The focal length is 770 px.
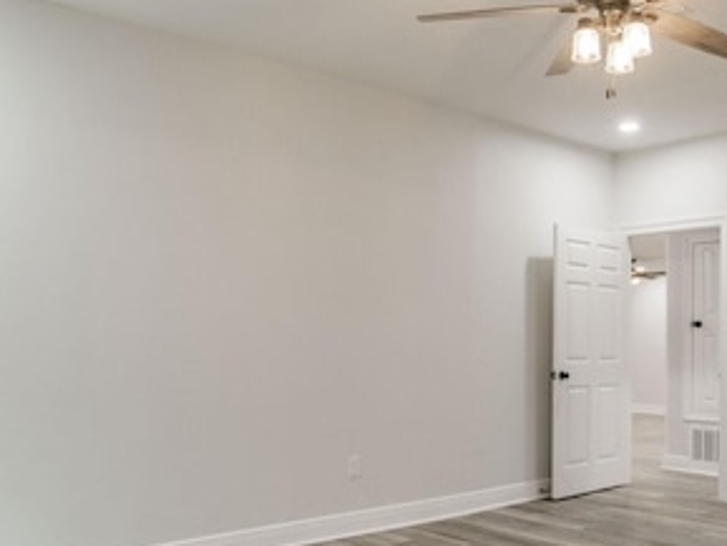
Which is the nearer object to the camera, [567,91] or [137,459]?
[137,459]

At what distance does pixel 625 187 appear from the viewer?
638cm

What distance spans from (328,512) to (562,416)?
193 centimetres

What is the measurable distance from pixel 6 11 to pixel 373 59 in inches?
68.2

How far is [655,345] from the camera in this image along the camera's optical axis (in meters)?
11.6

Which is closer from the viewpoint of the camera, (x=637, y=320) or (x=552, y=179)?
(x=552, y=179)

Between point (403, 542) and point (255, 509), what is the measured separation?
87 cm

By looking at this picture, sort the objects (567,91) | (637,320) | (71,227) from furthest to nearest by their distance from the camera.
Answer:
(637,320) > (567,91) > (71,227)

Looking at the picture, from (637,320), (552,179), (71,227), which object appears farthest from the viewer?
(637,320)

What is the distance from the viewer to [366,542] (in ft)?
14.8

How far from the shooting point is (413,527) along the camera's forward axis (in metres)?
4.82

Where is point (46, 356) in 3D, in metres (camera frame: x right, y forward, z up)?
(-1.45, 3.98, -0.42)

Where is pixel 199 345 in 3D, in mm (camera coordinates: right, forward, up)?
(-838, 4355, -411)

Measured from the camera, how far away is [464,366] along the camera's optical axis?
5.35 m

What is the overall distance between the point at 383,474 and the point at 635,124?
3107mm

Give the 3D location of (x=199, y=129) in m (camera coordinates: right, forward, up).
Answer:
(-0.82, 4.49, 0.74)

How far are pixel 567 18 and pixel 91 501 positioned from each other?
3307 mm

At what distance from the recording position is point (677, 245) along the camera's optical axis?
709 centimetres

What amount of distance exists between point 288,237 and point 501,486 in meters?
2.36

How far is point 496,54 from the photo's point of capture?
14.1 ft

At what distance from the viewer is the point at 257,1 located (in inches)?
156

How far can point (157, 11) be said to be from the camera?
418 centimetres

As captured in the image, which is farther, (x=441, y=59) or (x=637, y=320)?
(x=637, y=320)
